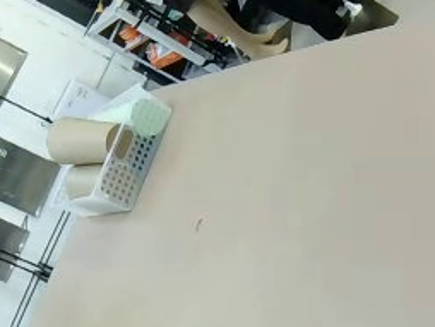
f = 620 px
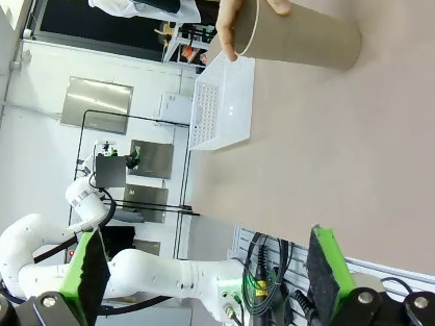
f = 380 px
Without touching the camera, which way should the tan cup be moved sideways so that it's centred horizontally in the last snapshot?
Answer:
Left
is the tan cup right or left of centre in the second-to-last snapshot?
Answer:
Left
